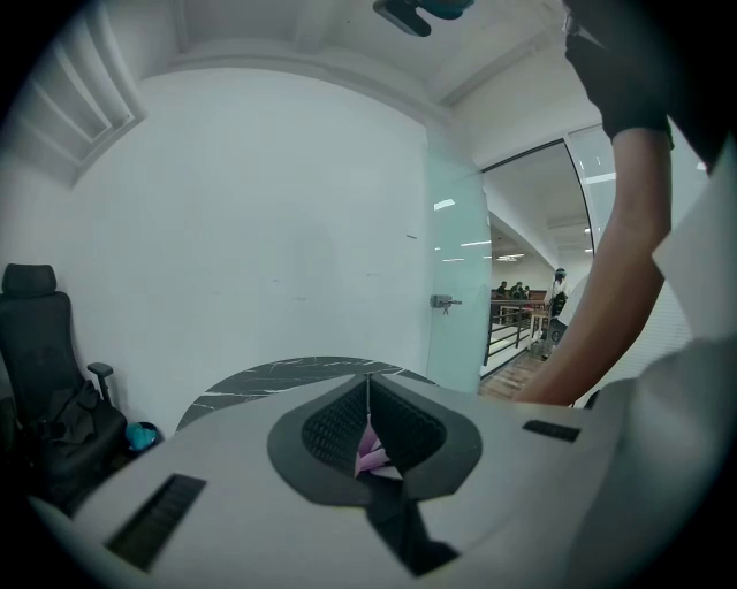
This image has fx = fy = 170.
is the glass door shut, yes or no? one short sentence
No, the doorway is open.
Camera-to-pixel (250,162) range?
Approximately 62.7 centimeters.
Of pixel (274,270) and pixel (403,158), which one is farther from the camera?
The more distant is pixel (403,158).
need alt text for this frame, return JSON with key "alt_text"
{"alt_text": "Fisheye wrist-camera view of a white-walled room with a gripper in front, a person's arm on the right and a black office chair on the left."}
Based on this photo, what's the distance between pixel (392,293) and the plain white wall located at (266,231)?
~71.9 centimeters
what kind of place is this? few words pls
Indoor office-type room
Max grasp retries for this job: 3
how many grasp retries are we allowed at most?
3 retries
From this vantage point, how far off is the plain white wall located at (266,231)?
Close to 70.2 centimeters.
